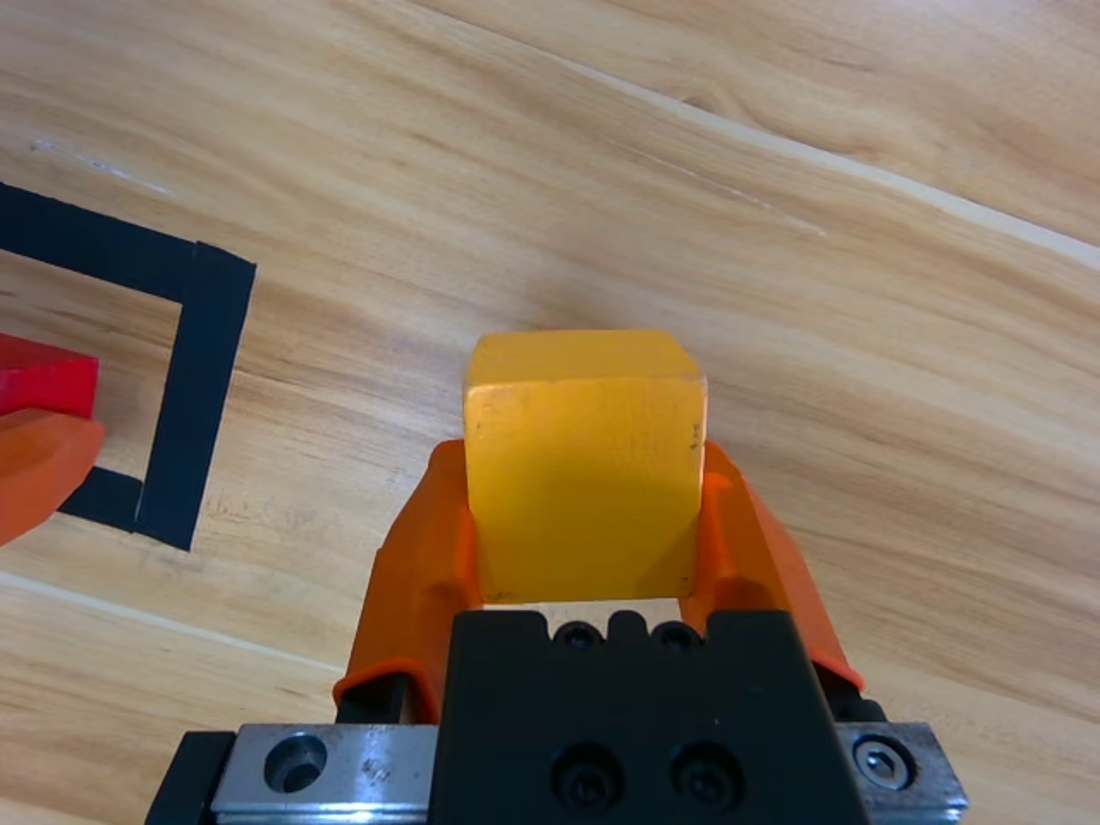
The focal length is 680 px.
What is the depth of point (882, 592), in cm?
23.9
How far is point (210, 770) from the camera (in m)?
0.073
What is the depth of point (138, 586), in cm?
23.5
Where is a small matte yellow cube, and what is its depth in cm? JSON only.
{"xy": [586, 421], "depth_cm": 10.7}
